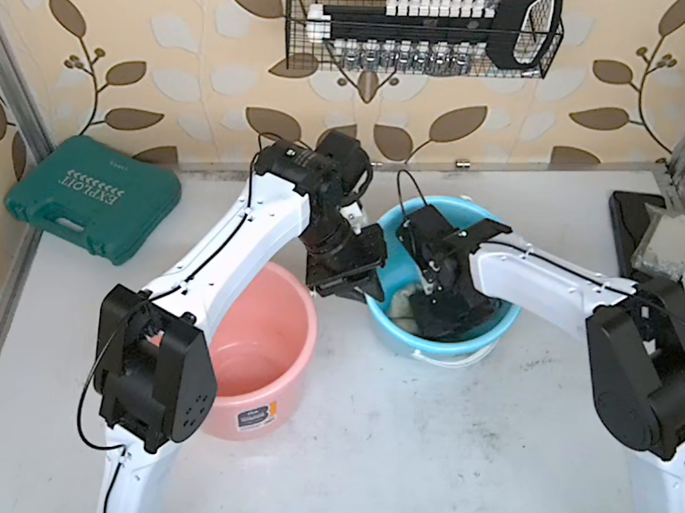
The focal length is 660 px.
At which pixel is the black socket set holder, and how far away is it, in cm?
(402, 31), 85.7 cm
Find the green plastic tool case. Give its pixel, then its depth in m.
(108, 197), 1.116 m
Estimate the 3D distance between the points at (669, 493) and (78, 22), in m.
1.002
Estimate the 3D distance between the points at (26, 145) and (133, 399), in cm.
79.5
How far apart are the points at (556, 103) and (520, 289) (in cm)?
61.0
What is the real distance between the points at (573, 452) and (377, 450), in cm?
26.7
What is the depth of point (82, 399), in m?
0.491
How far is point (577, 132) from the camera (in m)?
1.199
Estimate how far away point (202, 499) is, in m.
0.865
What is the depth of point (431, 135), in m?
1.209
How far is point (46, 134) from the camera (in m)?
1.197
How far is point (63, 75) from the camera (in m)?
1.111
